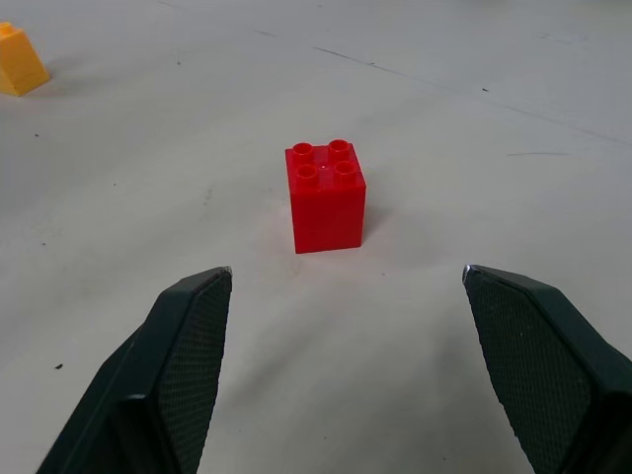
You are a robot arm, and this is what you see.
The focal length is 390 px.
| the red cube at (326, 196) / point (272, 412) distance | 0.080 metres. |
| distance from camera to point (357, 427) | 0.115 metres. |
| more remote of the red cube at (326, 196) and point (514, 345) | The red cube at (326, 196). |
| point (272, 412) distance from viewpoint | 0.122 metres. |
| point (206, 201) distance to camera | 0.201 metres. |
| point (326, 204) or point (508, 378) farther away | Point (326, 204). |
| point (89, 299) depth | 0.159 metres. |
